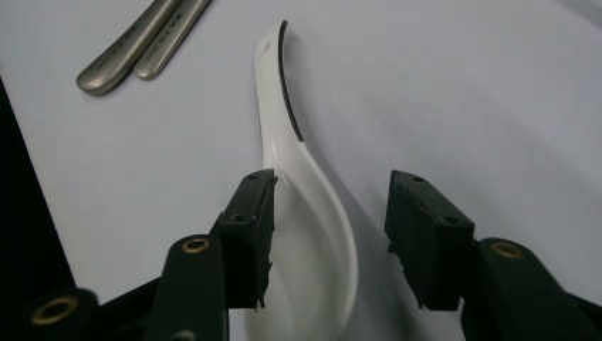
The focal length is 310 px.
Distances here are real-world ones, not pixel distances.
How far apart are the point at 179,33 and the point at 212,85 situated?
1.40 inches

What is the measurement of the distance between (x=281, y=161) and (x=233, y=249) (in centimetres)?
4.2

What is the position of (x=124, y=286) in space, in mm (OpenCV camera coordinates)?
(-63, 41, 110)

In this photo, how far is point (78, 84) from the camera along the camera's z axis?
14.4 centimetres

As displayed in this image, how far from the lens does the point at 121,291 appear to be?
0.108 m

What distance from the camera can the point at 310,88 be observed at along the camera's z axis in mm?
133

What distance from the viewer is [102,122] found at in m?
0.141

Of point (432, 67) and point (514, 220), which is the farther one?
point (432, 67)

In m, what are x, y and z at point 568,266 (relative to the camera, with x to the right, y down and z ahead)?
(0.086, 0.030, 0.097)

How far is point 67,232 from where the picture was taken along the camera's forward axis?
0.123 m

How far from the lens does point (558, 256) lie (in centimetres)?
9.9

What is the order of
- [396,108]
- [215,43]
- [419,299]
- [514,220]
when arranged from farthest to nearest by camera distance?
[215,43] → [396,108] → [514,220] → [419,299]

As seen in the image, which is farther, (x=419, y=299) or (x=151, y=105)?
(x=151, y=105)

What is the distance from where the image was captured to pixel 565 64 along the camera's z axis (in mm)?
123

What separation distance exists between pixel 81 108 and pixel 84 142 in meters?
0.020

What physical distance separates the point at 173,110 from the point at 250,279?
0.321 ft

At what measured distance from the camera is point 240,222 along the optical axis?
2.66 inches
